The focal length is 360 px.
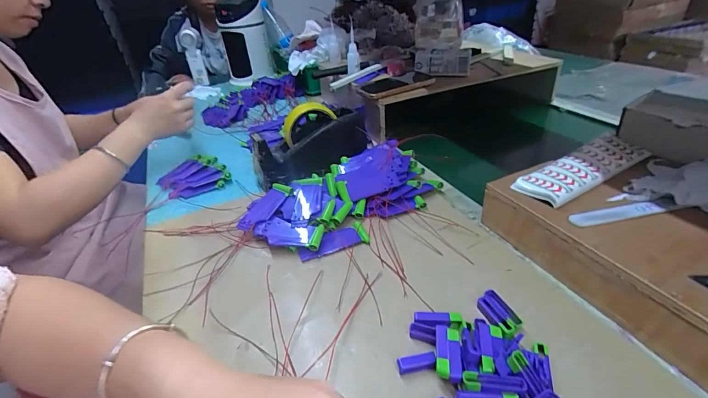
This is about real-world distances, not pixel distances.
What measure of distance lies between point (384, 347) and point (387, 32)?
88.3 centimetres

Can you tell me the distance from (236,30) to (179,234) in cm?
71.1

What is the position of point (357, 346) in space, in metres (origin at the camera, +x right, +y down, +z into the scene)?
(0.004, 0.139, 0.334)

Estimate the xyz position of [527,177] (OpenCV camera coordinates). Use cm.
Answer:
(20.2, -2.5, 41.7)

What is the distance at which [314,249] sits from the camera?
1.446ft

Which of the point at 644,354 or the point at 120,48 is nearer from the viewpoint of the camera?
the point at 644,354

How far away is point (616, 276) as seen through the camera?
320mm

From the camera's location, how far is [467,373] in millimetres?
287

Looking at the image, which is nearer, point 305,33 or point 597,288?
point 597,288

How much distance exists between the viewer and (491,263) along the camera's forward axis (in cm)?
40.5

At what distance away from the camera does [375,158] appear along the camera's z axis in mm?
553

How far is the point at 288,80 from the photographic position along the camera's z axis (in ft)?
3.109

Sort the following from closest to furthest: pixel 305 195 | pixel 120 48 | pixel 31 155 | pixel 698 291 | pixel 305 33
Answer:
pixel 698 291, pixel 305 195, pixel 31 155, pixel 305 33, pixel 120 48

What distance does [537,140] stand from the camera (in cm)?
76.4

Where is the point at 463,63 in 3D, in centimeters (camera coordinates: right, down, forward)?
(21.3, -26.4, 69.6)

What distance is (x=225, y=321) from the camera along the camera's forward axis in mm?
368

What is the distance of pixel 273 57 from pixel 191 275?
0.846 metres

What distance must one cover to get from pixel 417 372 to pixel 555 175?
0.270m

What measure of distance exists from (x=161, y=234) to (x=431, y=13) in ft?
2.618

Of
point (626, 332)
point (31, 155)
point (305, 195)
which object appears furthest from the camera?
point (31, 155)

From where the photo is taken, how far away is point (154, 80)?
4.570 ft

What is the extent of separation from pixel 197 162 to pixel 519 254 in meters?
0.545

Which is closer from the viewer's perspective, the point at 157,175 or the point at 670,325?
the point at 670,325
